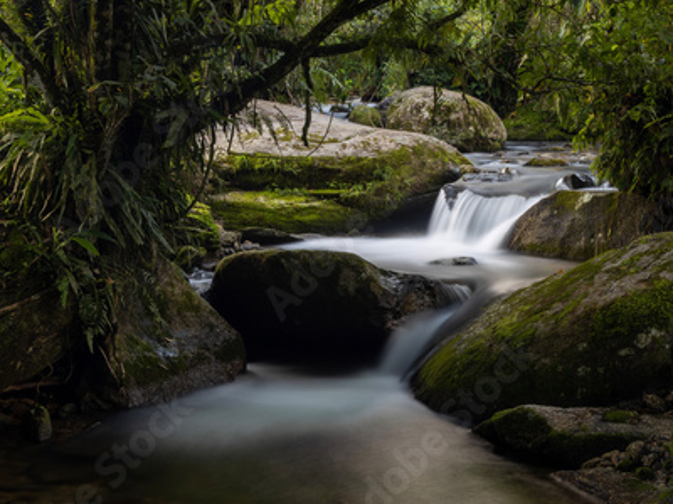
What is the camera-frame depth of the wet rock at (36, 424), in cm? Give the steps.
Edge pixels: (37, 405), (37, 443)
Real size across the view ≈ 23.8 cm
Apparent size = 443 - 405 = 38 px
Focal length ≈ 610 px
Distance = focal length × real size / apparent size = 610 × 23.8 / 38 = 382.1 cm
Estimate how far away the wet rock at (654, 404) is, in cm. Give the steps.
Edge pixels: (643, 403), (666, 403)
Real size across the view ≈ 13.1 cm
Apparent size = 666 - 643 = 23 px
Distance = focal length × real size / apparent size = 610 × 13.1 / 23 = 347.4 cm
